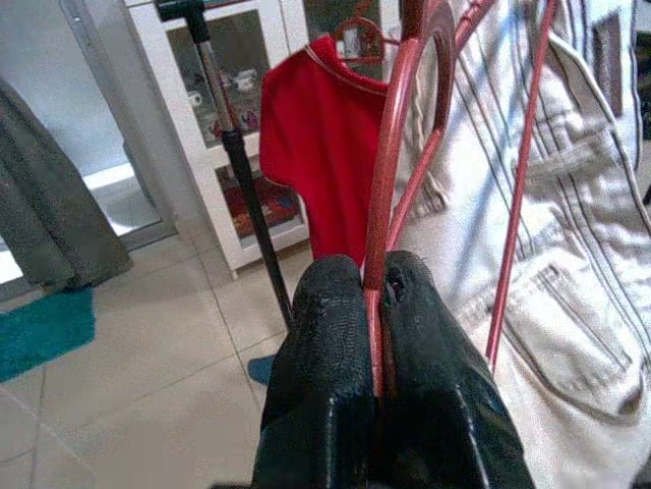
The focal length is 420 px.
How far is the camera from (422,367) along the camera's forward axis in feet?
0.20

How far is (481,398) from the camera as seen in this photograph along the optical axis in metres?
0.06

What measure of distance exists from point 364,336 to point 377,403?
0.01 m

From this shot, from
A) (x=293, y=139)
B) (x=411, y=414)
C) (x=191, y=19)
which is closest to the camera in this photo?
(x=411, y=414)

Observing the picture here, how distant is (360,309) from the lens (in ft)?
0.23

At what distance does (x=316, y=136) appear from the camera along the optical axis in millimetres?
740

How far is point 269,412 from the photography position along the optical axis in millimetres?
63

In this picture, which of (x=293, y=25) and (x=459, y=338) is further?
(x=293, y=25)

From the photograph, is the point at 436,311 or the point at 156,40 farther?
the point at 156,40

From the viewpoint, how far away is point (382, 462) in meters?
0.06

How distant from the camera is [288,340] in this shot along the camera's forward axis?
69mm

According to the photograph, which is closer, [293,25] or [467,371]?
[467,371]

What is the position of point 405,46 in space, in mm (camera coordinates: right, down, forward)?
(13, -35, 74)

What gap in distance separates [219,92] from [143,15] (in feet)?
1.81

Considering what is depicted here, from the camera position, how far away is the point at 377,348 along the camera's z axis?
6.8 cm

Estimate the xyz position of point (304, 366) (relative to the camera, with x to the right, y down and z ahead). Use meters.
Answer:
(-0.004, 0.018, 0.061)

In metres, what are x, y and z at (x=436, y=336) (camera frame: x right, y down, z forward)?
(0.016, 0.014, 0.064)

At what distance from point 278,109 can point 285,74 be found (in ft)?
0.20

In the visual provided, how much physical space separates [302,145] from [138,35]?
21.11 inches

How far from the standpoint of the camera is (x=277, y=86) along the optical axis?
72.0 centimetres

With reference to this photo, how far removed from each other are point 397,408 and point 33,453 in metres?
1.30

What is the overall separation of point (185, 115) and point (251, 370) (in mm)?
685

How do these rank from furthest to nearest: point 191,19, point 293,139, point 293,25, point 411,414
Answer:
point 293,25 → point 293,139 → point 191,19 → point 411,414
